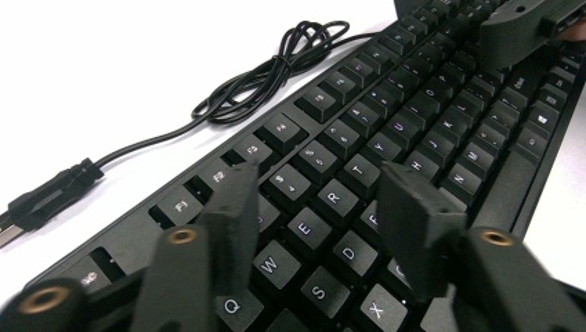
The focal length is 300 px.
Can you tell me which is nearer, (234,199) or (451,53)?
(234,199)

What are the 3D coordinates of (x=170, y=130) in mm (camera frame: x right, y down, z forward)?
(-65, -19, 159)

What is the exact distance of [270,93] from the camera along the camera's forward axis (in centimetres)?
17.3

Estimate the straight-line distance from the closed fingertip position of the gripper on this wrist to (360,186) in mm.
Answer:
27

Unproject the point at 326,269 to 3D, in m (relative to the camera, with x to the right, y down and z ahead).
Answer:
(0.013, 0.038, 0.112)

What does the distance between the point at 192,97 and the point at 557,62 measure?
254 mm

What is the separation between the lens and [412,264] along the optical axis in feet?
0.245

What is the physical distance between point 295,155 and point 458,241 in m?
0.081

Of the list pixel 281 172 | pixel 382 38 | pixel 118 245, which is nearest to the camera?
pixel 118 245

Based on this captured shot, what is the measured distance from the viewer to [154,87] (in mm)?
175

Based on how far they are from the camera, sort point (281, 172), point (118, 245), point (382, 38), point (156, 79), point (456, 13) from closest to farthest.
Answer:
point (118, 245) → point (281, 172) → point (156, 79) → point (382, 38) → point (456, 13)

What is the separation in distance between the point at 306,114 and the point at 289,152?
0.027m

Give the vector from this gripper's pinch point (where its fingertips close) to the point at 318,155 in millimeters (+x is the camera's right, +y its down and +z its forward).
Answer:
(2, -12, 22)

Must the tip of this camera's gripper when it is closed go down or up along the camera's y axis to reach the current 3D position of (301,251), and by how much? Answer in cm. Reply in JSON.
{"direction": "down", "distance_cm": 2.5}

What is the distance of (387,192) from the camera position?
0.088m

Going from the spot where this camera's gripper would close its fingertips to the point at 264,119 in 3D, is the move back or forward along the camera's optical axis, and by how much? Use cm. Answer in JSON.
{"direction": "forward", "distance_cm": 3.4}

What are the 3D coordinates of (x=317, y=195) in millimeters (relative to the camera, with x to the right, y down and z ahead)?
(10, 12, 125)

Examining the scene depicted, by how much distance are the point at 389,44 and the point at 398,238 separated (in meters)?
0.157

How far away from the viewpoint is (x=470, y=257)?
0.199 feet

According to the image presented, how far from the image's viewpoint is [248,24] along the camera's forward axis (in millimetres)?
223

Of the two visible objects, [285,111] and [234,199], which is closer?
[234,199]

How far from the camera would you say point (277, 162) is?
136 mm

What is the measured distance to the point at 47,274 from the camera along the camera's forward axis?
0.097 metres

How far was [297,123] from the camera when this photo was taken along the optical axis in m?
0.149

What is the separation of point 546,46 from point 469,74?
0.092 meters

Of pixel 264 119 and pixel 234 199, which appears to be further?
pixel 264 119

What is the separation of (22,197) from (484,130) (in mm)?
221
